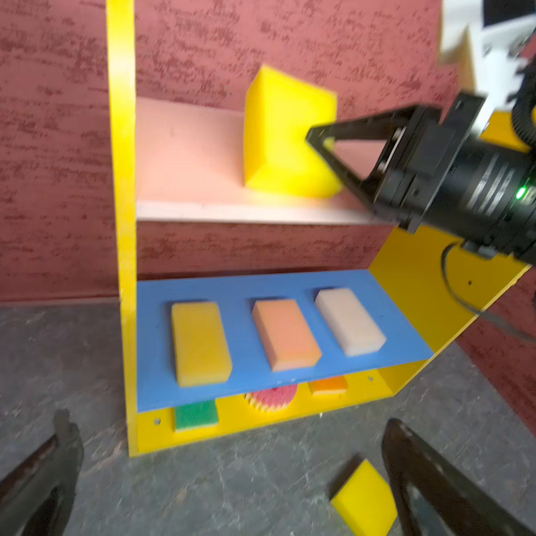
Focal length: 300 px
(1) A shout from the camera bounces off each object. Which of the green-topped sponge at x=192, y=416 or the yellow sponge at x=287, y=105 sends its echo back slower?
Solution: the green-topped sponge
(2) A curtain drawn sideways across the camera's view hides the yellow sponge at x=287, y=105 sooner than the green-topped sponge at x=192, y=416. Was it drawn from the left or right?
Solution: right
(3) To crop this photo so the yellow sponge at x=287, y=105 stays in but the green-topped sponge at x=192, y=416 is cut off, which side should I trim from, left or right?
Solution: left
(4) Reading the image from its top edge downward, does the yellow sponge at x=287, y=105 come before the green-topped sponge at x=192, y=416?
Solution: yes
(5) Tearing strips off a print of this image starting at its top, which of the yellow sponge at x=287, y=105 or the green-topped sponge at x=192, y=416 is torn away first?
Solution: the yellow sponge
